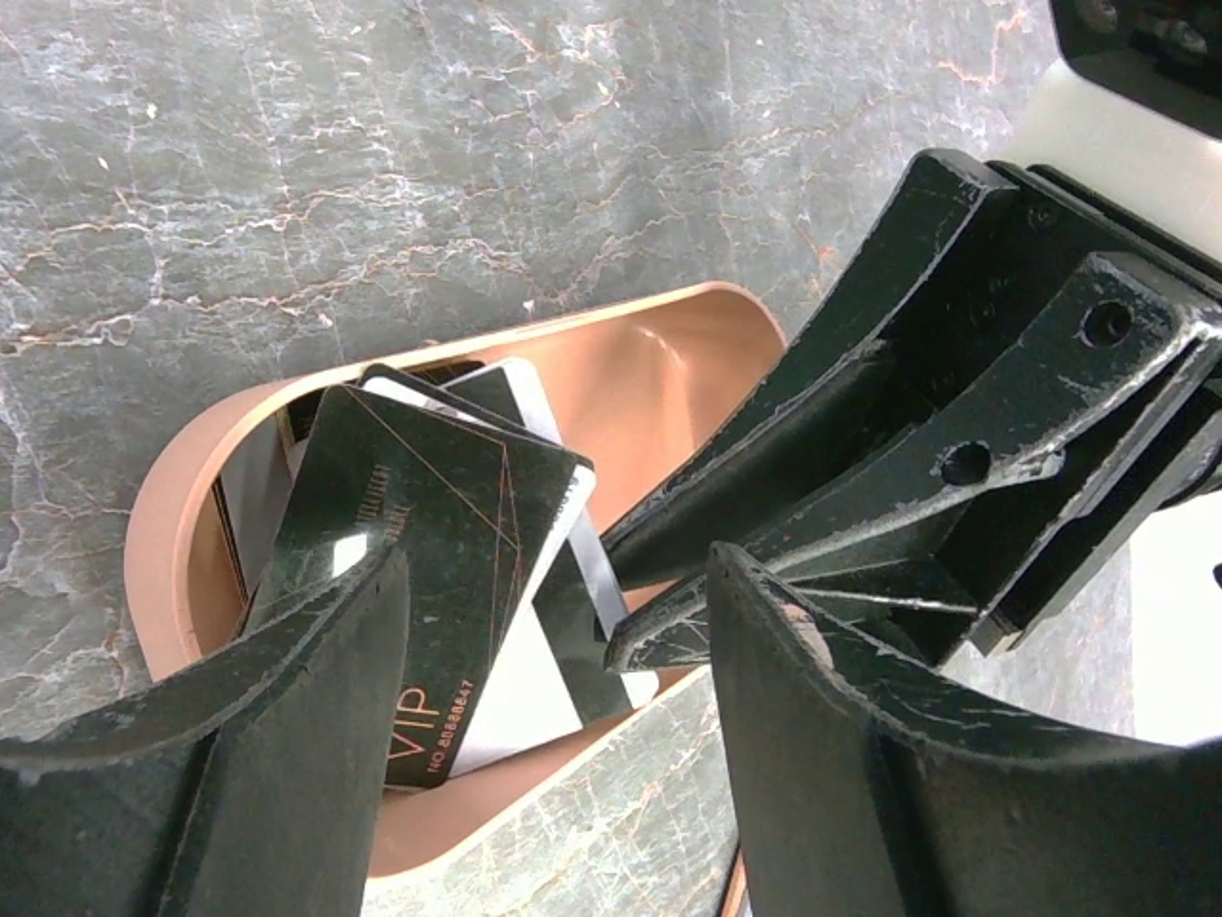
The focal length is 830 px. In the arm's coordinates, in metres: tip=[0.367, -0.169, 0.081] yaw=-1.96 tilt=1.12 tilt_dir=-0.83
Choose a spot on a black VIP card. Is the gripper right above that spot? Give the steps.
Black VIP card: at (442, 486)
Spot straight below the gripper: (501, 561)
Offset right in the image ≈ -0.011 m
Offset up in the image ≈ 0.014 m
Image right, in the arm's axes = (cos(yaw), sin(yaw)) = (cos(-1.96), sin(-1.96)) = (-0.379, -0.925)
Image up, in the arm's axes = (-sin(yaw), cos(yaw)) = (0.925, -0.379)
Move = offset right * image right + offset up * image up = -0.011 * (-0.379, -0.925) + 0.014 * (0.925, -0.379) = (0.017, 0.005) m
New position = tip + move = (0.367, -0.169) + (0.017, 0.005) = (0.384, -0.164) m
Length of the move = sqrt(0.017^2 + 0.005^2) = 0.018 m
Lined up (within 0.02 m)? 0.018 < 0.02, so yes
